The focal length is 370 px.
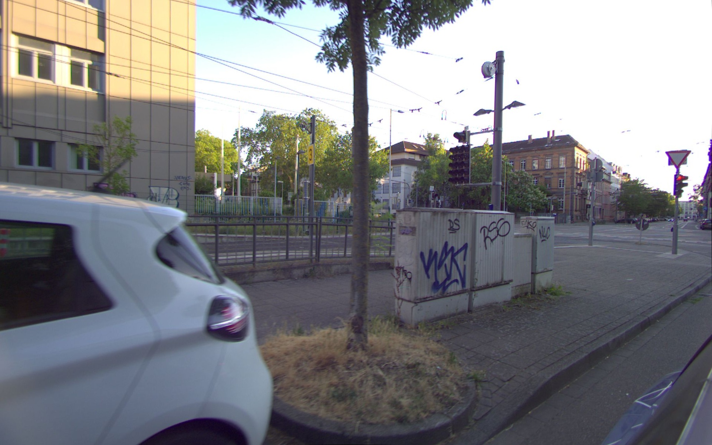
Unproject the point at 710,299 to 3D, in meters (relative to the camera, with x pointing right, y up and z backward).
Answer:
(6.87, -1.49, -7.04)

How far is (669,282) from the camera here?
27.1ft

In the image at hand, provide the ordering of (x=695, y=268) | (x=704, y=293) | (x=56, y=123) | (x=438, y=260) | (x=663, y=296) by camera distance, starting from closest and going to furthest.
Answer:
(x=438, y=260), (x=663, y=296), (x=704, y=293), (x=695, y=268), (x=56, y=123)

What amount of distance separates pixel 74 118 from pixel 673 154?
29.5 m

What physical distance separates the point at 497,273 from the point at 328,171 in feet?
188

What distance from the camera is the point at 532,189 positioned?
6664 cm

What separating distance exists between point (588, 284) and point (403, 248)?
533cm

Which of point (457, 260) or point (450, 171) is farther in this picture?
point (450, 171)

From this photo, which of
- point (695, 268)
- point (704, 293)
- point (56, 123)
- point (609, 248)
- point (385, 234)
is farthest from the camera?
point (56, 123)

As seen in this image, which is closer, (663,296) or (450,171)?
(663,296)

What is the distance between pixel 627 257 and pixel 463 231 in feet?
36.0

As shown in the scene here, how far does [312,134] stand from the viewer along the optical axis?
766cm

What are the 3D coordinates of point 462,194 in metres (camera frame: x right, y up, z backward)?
(23.71, 4.97, -78.60)

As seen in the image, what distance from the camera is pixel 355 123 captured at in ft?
10.6

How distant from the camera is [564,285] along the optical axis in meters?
7.16

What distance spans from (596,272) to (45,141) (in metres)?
26.1

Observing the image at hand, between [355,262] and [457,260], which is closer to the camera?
[457,260]

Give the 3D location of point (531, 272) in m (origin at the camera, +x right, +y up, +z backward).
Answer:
(3.19, -0.92, -6.52)

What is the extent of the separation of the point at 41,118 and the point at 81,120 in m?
1.76

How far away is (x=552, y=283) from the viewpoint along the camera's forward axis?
22.7ft

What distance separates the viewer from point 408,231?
4.51m

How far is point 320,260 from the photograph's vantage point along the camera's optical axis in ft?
25.1

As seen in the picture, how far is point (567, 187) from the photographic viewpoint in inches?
2792
